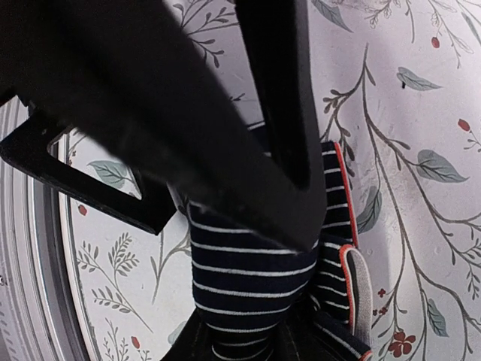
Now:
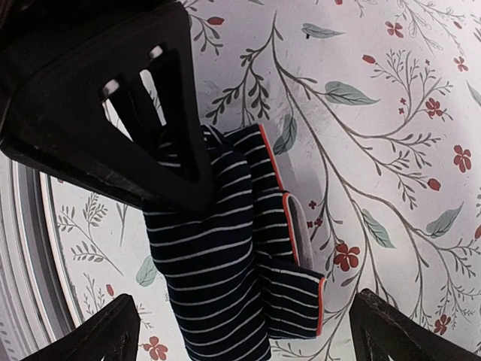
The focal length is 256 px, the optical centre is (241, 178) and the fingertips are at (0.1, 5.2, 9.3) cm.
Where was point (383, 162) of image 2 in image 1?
[459, 251]
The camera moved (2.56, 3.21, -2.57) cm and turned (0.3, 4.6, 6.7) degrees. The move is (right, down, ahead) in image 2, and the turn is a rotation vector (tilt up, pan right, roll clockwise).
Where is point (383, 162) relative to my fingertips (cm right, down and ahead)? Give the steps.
Match in image 1: (459, 251)
Lens distortion: too large to triangulate
Depth: about 12.4 cm
Right of the camera: about 7.7 cm
Down from the camera: about -0.9 cm
From the fingertips = (right, down, depth) - fingertips = (7.7, -0.9, 12.4) - (0.1, 5.2, 9.3) = (7.6, -6.1, 3.1) cm
Between the fingers? no
